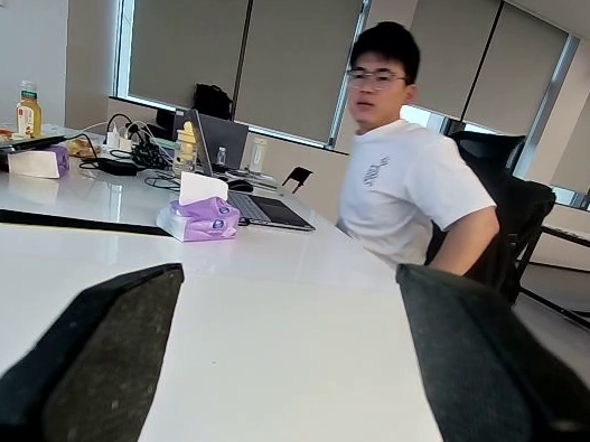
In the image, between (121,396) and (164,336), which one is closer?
(121,396)

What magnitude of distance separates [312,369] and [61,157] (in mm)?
816

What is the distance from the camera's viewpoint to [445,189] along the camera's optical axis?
79.0cm

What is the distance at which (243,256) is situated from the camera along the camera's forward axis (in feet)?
1.928

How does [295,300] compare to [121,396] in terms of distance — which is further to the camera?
[295,300]

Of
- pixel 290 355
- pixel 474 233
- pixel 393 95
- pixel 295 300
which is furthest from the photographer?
pixel 393 95

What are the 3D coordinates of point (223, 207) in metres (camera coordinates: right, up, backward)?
(-0.135, 0.024, -0.647)

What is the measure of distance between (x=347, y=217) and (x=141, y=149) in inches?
29.49

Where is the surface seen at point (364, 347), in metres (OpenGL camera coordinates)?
(0.080, -0.146, -0.378)

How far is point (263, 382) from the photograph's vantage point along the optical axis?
0.287 m

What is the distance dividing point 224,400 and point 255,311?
0.153 m

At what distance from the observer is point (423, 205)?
0.828m

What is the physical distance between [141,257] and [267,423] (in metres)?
0.331

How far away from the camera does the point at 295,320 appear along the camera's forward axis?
1.333 ft

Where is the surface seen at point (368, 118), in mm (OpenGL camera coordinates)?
(200, 277, -950)

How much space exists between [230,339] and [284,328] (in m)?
0.071

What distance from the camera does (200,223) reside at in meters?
0.604

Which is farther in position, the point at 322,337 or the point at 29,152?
the point at 29,152

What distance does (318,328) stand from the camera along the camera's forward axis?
0.400m

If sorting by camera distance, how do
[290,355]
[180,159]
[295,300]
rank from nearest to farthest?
[290,355]
[295,300]
[180,159]

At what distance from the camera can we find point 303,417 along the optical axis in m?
0.255

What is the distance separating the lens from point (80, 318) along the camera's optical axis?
0.211 ft

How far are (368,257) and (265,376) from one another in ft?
1.739
